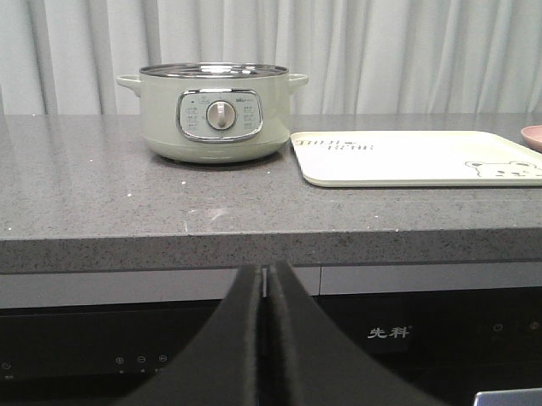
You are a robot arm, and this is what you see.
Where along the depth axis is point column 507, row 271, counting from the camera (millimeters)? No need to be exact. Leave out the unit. 500
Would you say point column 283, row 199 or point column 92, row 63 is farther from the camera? point column 92, row 63
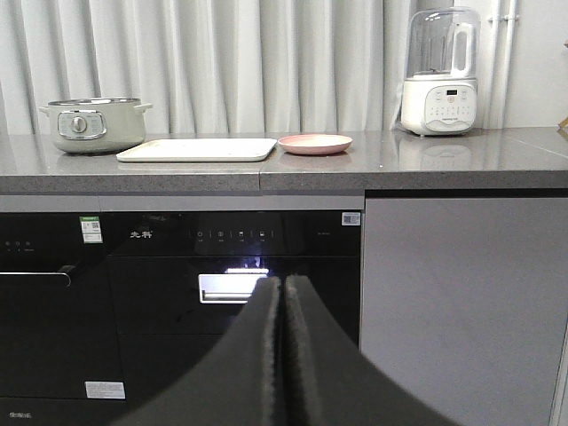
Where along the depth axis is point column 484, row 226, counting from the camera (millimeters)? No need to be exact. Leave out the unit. 937
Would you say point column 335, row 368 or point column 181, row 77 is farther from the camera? point column 181, row 77
